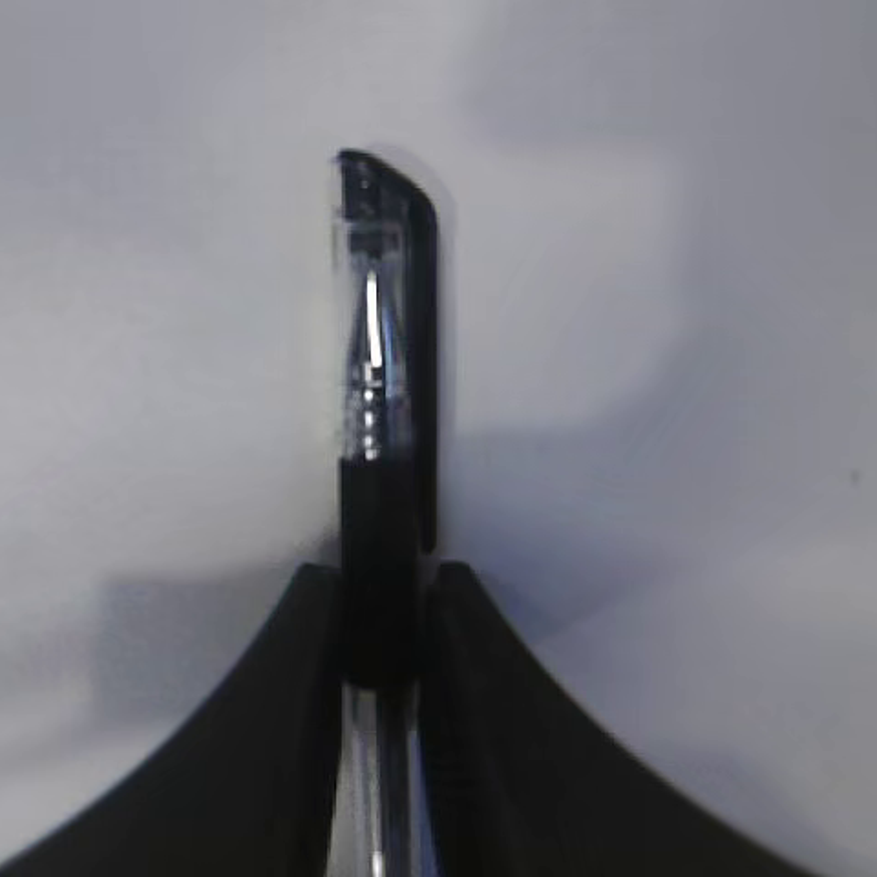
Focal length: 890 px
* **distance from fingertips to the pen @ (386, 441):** 0.9 inches.
